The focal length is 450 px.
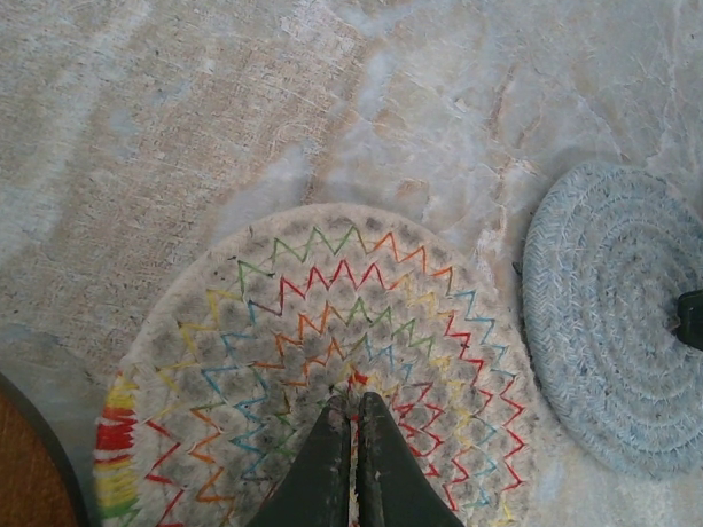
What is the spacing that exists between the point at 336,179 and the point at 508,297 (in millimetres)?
62

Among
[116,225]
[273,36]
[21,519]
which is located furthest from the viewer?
[273,36]

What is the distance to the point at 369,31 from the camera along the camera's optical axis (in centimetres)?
12.9

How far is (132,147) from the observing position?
3.77 inches

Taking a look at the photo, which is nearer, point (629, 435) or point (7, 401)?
point (7, 401)

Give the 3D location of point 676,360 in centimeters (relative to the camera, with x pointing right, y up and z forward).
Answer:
(11.1, -3.3, 15.4)

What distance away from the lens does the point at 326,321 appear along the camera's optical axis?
3.94 inches

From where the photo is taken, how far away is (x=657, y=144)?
182 mm

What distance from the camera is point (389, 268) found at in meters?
0.108

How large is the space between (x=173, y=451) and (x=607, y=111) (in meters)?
0.183

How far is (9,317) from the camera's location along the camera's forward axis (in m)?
0.081

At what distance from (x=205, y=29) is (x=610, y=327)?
5.68 inches

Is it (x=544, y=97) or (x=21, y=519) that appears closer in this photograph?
(x=21, y=519)

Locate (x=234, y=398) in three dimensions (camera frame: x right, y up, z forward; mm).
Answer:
(-23, -27, 89)

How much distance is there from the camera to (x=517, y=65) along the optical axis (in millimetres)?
154

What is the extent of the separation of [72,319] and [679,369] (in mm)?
182

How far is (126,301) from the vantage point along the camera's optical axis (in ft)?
0.296
